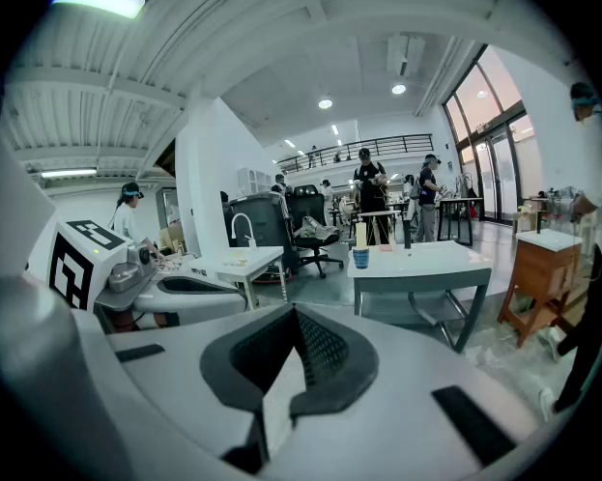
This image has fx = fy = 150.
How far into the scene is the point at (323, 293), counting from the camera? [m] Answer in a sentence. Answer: From where the picture was taken, the point at (323, 293) is about 1.34 m away.
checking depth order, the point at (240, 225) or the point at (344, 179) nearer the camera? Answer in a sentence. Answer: When the point at (240, 225) and the point at (344, 179) are compared by distance to the camera, the closer is the point at (240, 225).
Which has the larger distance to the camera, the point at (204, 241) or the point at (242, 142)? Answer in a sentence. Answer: Given the point at (204, 241) and the point at (242, 142), the farther one from the lens is the point at (242, 142).
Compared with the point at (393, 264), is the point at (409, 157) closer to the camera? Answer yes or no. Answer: no
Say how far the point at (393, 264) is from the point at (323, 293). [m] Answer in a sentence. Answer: Between the point at (393, 264) and the point at (323, 293), the distance is 0.85 m.
